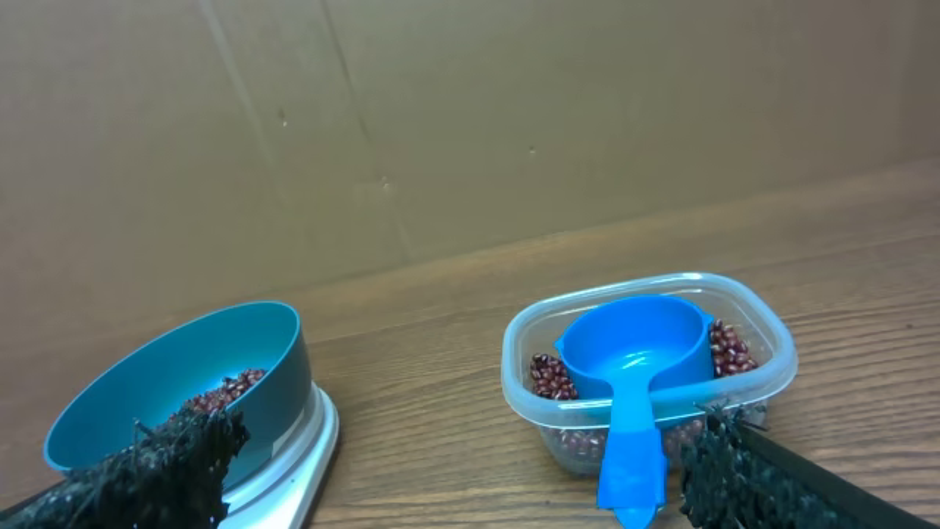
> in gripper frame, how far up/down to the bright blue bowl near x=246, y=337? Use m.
down 0.156
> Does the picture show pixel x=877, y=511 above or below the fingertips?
below
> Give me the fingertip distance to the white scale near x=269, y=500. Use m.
0.277
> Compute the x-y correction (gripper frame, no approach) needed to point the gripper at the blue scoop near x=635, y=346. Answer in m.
right 0.114, down 0.116
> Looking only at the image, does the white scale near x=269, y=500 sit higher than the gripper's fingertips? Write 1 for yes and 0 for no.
0
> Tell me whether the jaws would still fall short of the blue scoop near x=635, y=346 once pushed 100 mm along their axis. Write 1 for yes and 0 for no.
1
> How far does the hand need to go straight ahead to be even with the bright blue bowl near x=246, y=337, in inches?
10.6
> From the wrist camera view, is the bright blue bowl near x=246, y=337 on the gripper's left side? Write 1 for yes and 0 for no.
1
